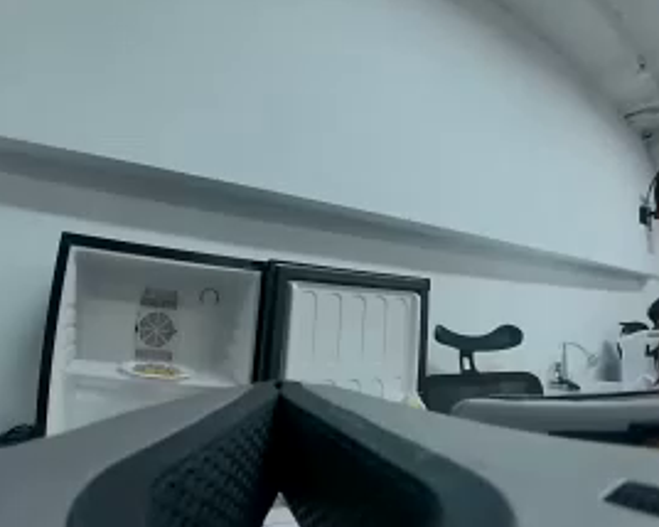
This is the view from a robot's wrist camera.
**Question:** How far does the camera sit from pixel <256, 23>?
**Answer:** 102.8 centimetres

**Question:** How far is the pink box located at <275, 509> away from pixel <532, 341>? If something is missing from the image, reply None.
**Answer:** None

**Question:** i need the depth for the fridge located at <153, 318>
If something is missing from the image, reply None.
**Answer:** 80.9 centimetres

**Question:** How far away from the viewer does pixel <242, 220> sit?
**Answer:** 111.6 centimetres

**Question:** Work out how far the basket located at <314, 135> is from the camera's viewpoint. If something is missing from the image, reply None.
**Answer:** None

